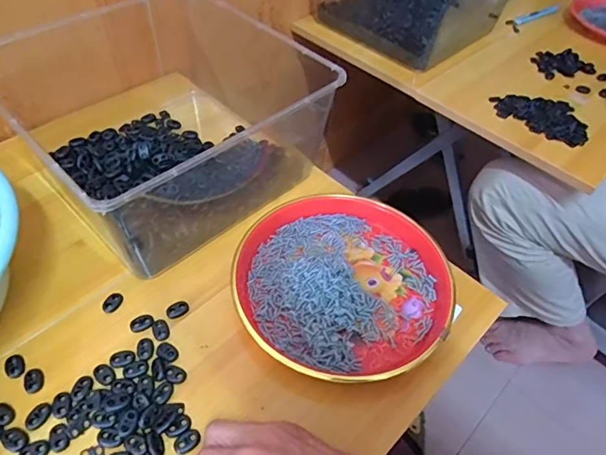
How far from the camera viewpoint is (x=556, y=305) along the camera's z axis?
79.0 centimetres

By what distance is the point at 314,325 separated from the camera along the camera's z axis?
1.436ft

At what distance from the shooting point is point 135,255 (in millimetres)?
436

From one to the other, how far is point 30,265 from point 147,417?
222mm

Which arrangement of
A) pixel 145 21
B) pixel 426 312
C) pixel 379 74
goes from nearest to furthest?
pixel 426 312, pixel 145 21, pixel 379 74

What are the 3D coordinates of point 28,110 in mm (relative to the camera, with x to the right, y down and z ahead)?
(-344, -146, 575)

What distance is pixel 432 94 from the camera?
2.312 ft

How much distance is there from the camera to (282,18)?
0.799 meters

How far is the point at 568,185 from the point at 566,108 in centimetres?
12.4

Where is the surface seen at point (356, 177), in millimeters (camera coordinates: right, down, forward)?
(143, -132, 1219)

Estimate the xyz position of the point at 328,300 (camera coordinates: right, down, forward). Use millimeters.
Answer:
(25, 72, 453)

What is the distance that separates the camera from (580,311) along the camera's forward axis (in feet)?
2.682

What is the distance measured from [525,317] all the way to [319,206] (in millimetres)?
565

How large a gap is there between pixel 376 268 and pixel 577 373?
654 mm

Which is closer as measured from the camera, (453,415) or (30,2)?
(30,2)

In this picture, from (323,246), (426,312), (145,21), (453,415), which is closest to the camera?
(426,312)

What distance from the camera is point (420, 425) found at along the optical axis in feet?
2.611

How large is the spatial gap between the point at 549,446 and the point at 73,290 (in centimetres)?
91.5

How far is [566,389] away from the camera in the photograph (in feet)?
2.978

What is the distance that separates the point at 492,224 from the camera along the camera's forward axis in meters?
0.724

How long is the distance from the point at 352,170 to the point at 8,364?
939mm
